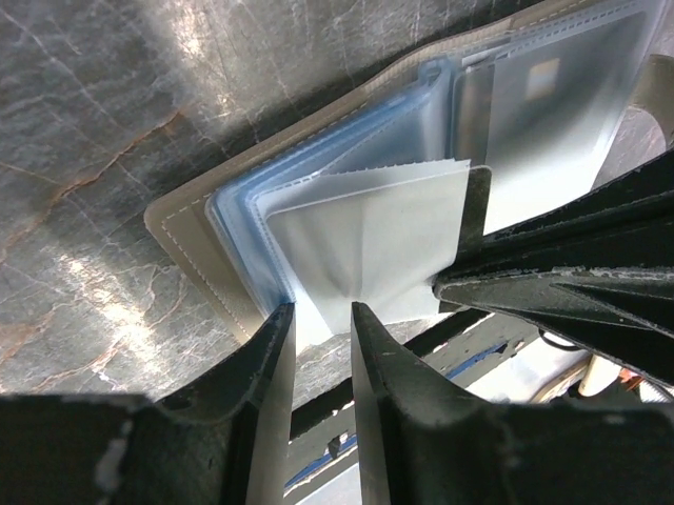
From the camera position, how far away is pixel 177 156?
3.87 inches

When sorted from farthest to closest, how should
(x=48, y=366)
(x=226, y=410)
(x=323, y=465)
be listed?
1. (x=323, y=465)
2. (x=48, y=366)
3. (x=226, y=410)

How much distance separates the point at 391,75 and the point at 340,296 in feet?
0.229

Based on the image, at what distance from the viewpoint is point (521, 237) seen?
5.20 inches

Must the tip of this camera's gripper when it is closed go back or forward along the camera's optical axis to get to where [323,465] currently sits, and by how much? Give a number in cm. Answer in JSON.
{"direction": "forward", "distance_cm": 15.6}

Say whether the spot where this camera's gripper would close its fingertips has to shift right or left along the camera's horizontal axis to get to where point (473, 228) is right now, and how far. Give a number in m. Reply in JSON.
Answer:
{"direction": "right", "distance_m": 0.046}

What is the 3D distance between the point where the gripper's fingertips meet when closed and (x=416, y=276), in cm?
3.3

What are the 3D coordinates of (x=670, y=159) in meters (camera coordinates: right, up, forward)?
(0.080, 0.022, 0.111)

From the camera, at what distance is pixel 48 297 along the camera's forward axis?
0.342 feet

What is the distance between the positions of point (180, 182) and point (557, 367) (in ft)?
1.928

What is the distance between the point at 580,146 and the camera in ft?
0.498

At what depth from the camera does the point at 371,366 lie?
0.092m

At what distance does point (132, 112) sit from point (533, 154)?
11.8cm

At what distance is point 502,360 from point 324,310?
270mm

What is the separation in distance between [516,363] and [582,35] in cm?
35.2

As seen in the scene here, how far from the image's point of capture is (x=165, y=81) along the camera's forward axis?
0.283 feet

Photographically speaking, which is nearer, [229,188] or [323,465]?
[229,188]

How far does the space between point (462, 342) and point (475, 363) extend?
0.168 feet

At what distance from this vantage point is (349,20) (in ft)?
0.325

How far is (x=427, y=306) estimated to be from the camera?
0.545ft

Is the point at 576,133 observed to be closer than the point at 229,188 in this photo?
No

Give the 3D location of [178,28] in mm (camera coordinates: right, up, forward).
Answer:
(-29, 40, 81)

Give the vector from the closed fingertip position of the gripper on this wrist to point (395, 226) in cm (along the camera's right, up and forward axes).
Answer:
(2.1, 2.6, -2.0)

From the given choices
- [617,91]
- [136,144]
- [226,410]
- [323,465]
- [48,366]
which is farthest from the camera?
[323,465]

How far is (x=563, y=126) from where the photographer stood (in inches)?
5.65

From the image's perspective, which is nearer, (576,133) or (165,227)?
(165,227)

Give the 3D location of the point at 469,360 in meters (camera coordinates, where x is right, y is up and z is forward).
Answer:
(0.095, -0.078, 0.331)
